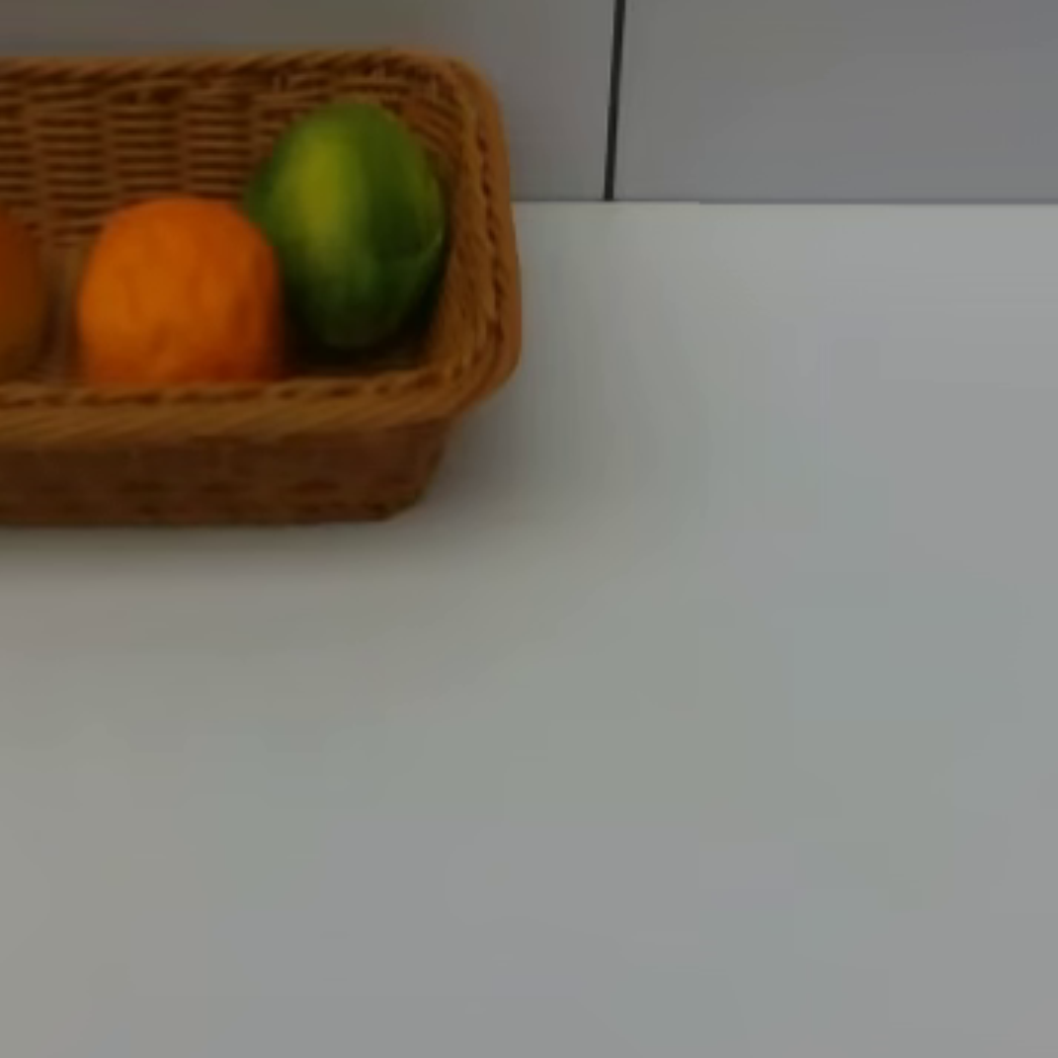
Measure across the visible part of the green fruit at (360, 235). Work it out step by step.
True size ≈ 7.1 cm
Opposite edges: (312, 113), (400, 334)
Size in pixels = √((400 - 312)² + (334 - 113)²) = 238 px
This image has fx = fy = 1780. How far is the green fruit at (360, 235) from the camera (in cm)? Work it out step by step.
Depth = focal length × true size / size in pixels = 1780 × 7.1 / 238 = 53.1 cm
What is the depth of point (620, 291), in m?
0.624
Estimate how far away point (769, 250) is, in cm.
64.0
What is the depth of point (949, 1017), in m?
0.425
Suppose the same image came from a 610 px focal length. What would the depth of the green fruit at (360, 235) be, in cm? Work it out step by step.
Depth = focal length × true size / size in pixels = 610 × 7.1 / 238 = 18.2 cm
